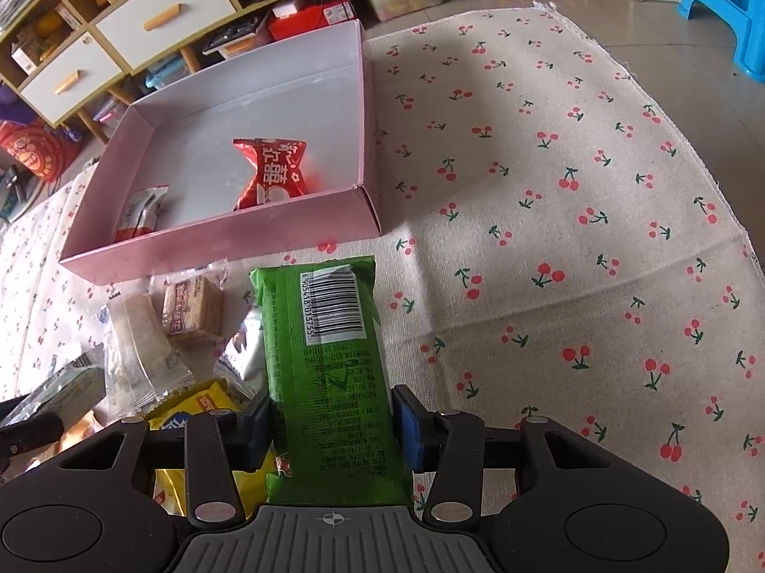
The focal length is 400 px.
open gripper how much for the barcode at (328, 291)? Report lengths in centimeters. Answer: 1.9 cm.
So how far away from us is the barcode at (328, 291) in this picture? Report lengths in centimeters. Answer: 13.5 cm.
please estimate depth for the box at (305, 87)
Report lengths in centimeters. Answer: 32.3 cm.
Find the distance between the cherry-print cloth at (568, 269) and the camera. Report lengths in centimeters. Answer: 18.1 cm.
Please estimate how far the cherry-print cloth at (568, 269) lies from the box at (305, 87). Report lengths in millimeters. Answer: 266 mm.
